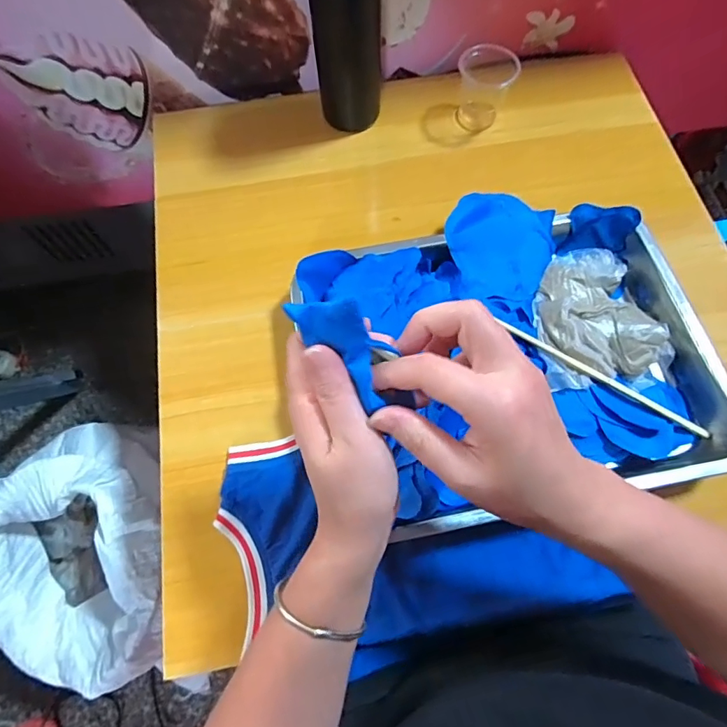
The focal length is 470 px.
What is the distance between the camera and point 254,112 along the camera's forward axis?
2.026ft

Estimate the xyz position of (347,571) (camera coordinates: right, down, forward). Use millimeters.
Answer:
(-8, 108, 243)

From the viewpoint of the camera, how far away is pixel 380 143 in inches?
23.04

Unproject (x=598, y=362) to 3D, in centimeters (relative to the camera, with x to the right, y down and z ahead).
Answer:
(20.7, -0.1, 41.2)

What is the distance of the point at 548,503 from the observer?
226mm

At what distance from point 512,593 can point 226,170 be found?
54.5 cm

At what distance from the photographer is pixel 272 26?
0.560 m

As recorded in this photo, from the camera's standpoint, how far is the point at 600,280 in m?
0.459

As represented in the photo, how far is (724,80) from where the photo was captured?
1.045 m

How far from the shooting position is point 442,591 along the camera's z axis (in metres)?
0.384

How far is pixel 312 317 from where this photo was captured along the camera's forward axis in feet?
0.767

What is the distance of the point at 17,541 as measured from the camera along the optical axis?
2.017ft

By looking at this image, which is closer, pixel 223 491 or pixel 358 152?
pixel 223 491

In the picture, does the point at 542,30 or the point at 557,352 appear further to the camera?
the point at 542,30

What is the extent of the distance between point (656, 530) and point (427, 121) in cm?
52.7

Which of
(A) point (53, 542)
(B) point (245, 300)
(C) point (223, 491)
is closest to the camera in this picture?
(C) point (223, 491)

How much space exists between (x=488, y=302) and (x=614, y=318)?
12.0cm

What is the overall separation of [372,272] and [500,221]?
5.74 inches

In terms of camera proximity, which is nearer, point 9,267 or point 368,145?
point 368,145

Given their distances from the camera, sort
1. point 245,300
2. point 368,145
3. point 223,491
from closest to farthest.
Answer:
point 223,491 < point 245,300 < point 368,145

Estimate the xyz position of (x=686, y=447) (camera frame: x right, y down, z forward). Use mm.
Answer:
(292, 76, 422)

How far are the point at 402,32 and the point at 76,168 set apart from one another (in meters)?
0.498

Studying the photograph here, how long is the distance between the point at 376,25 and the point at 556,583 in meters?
0.566
